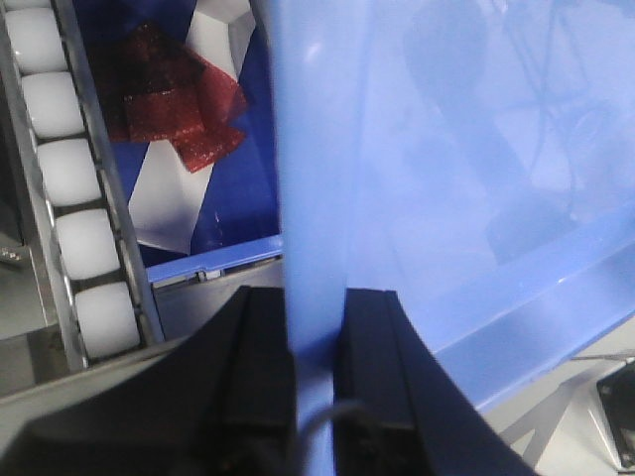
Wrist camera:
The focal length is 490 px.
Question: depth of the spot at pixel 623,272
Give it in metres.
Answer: approximately 0.254 m

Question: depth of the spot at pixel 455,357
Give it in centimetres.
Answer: approximately 23.0 cm

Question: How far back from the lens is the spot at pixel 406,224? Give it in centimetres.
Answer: approximately 20.2 cm

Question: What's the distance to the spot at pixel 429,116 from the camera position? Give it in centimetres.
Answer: approximately 19.6 cm

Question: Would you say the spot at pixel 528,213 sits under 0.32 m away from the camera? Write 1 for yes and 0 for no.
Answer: 1

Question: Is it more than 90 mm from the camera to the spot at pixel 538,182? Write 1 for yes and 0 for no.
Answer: 1

